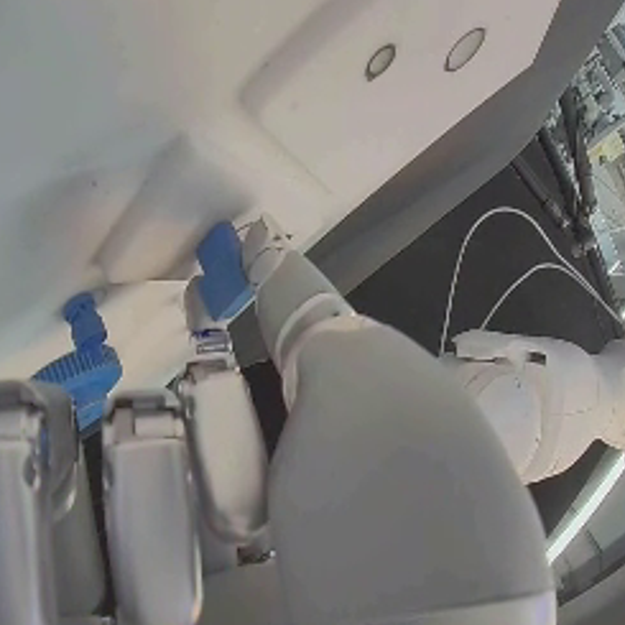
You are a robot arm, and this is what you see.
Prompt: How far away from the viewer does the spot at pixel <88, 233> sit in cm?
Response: The depth is 9 cm.

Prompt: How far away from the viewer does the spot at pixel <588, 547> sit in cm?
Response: Estimated at 216 cm.

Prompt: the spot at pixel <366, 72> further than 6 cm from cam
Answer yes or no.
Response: yes

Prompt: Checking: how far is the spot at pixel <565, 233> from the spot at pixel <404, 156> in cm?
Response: Somewhere around 59 cm.

